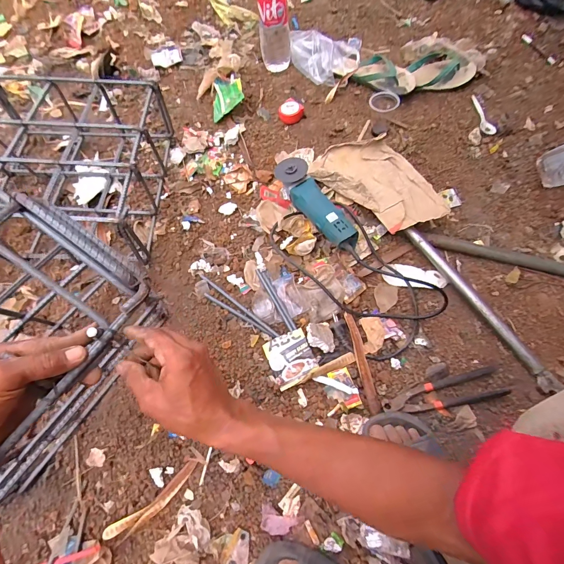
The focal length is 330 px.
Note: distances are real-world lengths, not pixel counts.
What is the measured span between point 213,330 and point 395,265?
40.7 centimetres

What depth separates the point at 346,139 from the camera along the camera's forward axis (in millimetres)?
882

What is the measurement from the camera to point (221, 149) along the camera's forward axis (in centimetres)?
88.4

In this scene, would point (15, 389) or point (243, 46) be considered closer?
point (15, 389)

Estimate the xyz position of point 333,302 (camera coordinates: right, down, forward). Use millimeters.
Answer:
(103, 42, 658)

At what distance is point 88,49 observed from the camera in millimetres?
1028

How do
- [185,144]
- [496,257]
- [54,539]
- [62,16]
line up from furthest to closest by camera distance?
[62,16] > [185,144] > [496,257] > [54,539]

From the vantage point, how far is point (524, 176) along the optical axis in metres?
0.806

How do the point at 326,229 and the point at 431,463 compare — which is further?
the point at 326,229

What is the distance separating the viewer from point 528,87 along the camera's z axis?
920 mm

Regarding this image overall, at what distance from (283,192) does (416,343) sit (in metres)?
0.457

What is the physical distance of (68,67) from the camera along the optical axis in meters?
1.004

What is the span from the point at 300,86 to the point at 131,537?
1.123 m

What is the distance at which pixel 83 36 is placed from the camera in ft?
3.481

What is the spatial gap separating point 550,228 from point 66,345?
927 mm

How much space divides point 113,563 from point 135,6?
1481 mm

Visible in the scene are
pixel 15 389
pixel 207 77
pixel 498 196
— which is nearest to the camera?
pixel 15 389

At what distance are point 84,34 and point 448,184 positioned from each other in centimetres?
121.5

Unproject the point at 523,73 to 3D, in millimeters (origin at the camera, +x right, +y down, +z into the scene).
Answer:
(694, -598, 943)

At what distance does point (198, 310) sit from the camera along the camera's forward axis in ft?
2.258

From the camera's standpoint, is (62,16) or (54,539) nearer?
(54,539)

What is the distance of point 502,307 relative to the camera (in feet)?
2.136

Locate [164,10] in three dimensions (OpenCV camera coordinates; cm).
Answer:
(-39.6, -91.5, 110.6)
